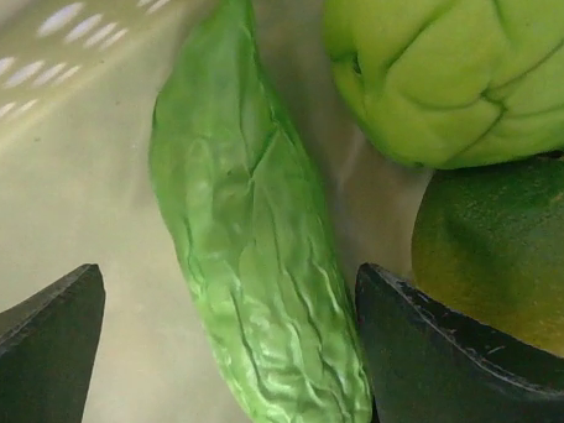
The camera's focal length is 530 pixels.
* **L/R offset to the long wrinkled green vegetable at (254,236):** right 0.006 m
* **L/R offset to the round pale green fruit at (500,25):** right 0.048 m
